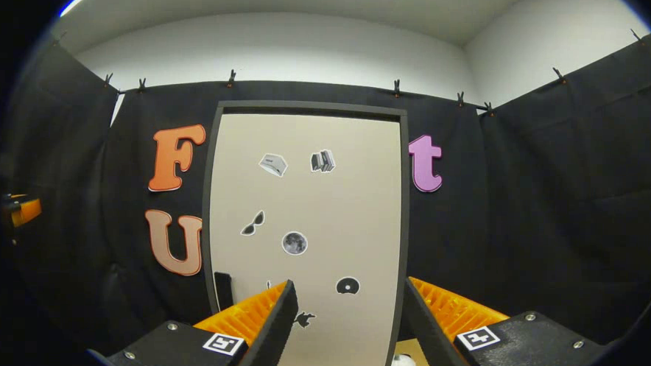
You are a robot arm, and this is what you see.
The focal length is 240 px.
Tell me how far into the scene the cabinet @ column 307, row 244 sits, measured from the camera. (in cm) Around 42.0 centimeters.
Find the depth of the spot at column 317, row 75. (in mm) Around 1283 millimeters.
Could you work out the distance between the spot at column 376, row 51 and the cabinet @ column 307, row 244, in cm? It's about 158.4 centimeters.
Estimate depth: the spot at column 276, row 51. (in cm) About 130.5 centimeters from the camera.
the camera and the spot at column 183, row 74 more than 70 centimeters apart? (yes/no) Yes.
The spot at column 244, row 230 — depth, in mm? 410 millimeters or so.
